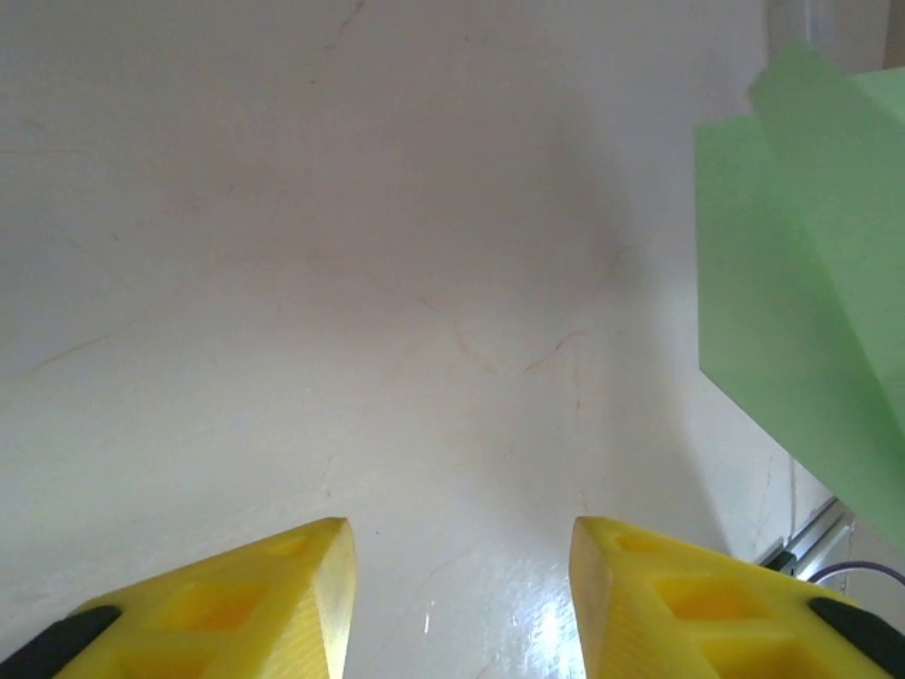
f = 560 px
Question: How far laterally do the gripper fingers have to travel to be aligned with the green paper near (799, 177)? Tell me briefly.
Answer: Maybe 11.3 centimeters to the right.

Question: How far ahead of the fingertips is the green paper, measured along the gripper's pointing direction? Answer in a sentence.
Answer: I'd say 12.0 centimeters.

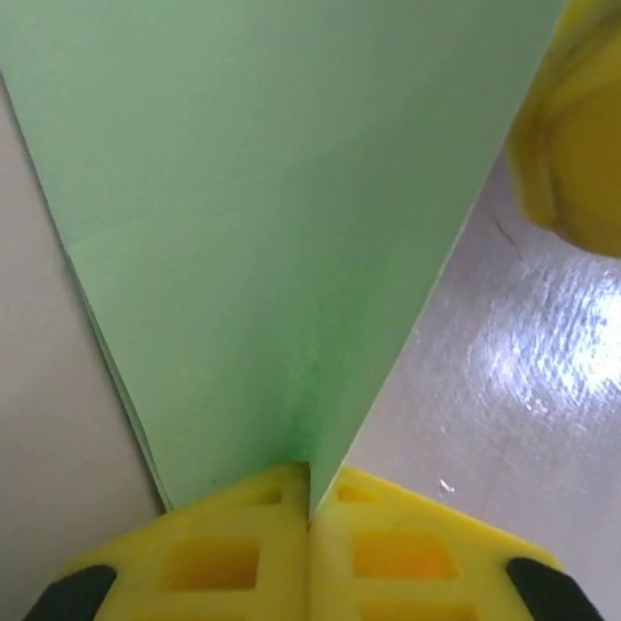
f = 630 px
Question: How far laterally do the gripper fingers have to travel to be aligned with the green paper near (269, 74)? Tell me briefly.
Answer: Maybe 0.7 centimeters to the left.

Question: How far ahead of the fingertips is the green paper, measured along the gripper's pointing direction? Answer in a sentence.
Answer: I'd say 3.6 centimeters.

